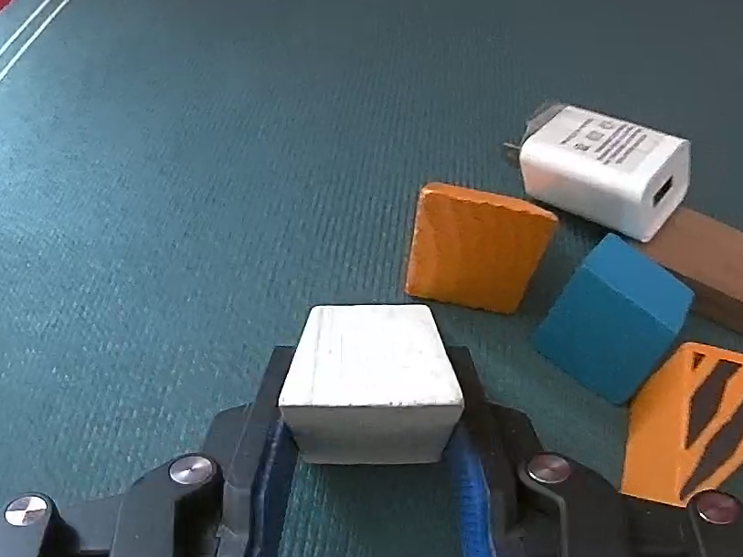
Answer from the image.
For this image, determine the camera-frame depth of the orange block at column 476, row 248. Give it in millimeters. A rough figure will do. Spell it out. One hundred twenty-seven millimetres
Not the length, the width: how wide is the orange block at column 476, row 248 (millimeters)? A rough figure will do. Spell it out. Thirty millimetres
